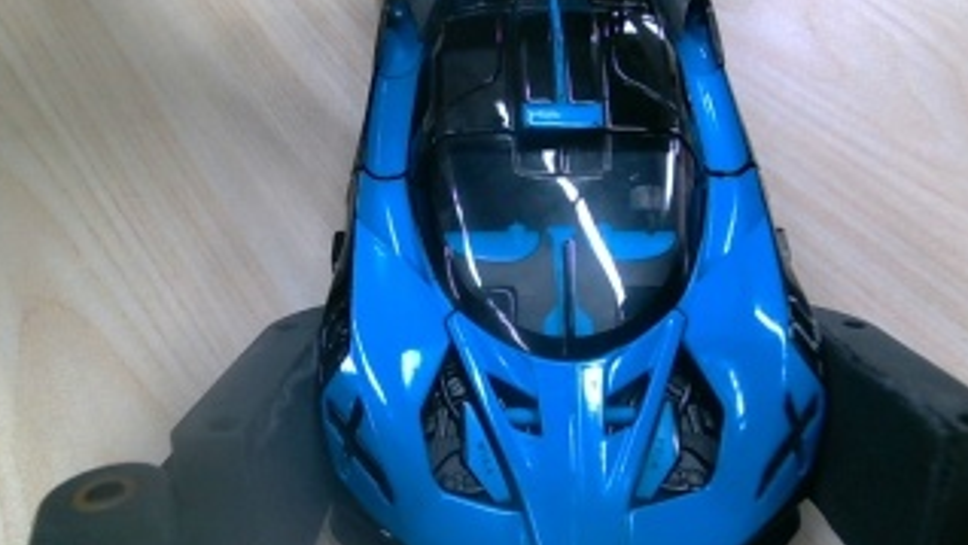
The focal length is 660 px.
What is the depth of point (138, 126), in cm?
14.3
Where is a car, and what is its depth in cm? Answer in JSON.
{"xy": [570, 391], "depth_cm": 8.5}
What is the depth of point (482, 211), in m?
0.095
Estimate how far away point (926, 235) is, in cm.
12.3
